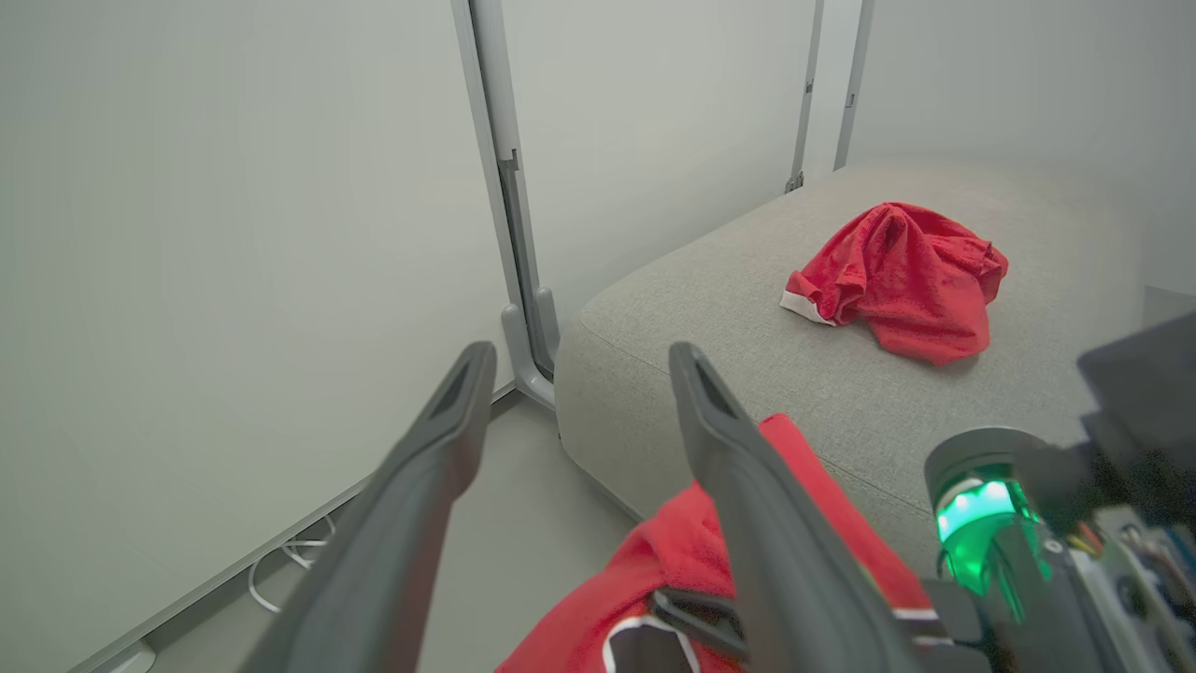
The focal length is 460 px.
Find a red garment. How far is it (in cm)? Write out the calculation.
Pixel: (907, 272)
Edge pixels: (878, 339), (928, 210)
Size in pixels = sqrt((928 - 878)**2 + (339 - 210)**2) = 138 px
Actual size ~ 13.7 cm
Distance from the camera = focal length * actual size / size in pixels = 460 * 13.7 / 138 = 45.7 cm
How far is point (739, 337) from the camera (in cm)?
48.2
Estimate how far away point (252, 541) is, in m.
0.626
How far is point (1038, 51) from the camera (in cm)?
92.8
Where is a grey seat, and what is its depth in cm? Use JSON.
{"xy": [874, 403], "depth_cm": 38.7}
